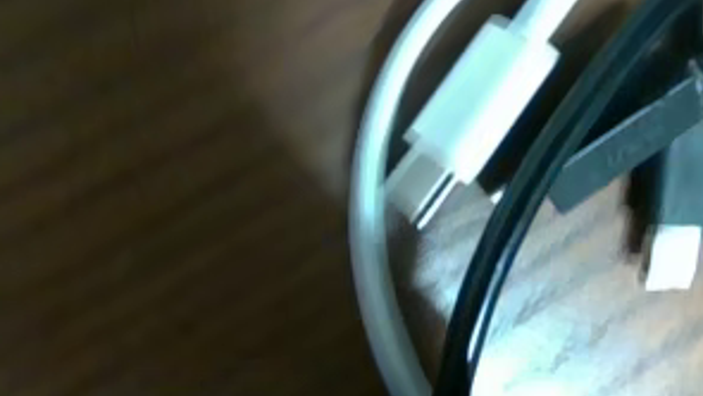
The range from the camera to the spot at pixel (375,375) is 0.096 m.
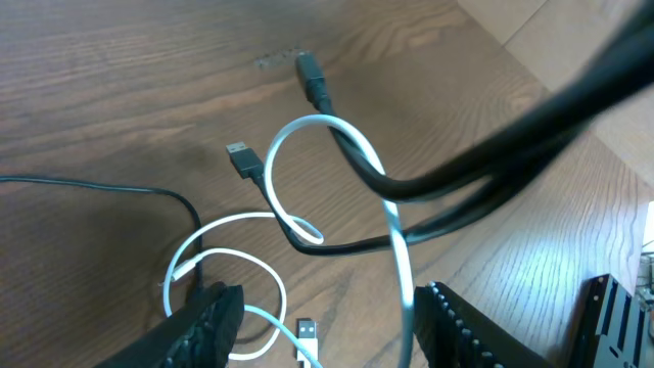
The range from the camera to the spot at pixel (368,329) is 0.258 m.
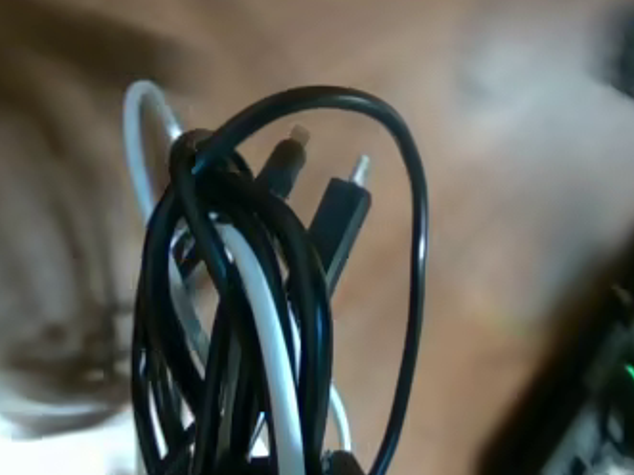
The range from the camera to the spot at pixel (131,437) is 0.175 m.
